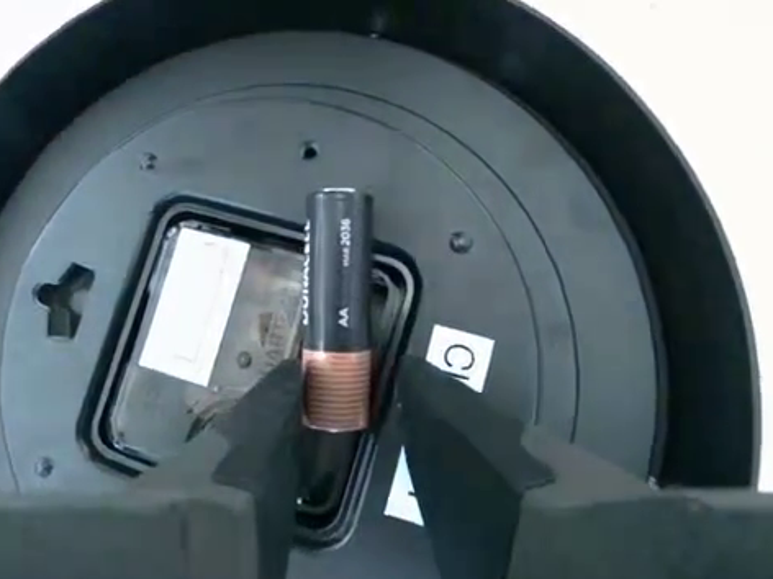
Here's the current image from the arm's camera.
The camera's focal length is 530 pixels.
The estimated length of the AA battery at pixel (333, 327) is 2 inches.
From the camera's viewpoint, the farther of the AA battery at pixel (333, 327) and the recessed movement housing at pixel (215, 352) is the recessed movement housing.
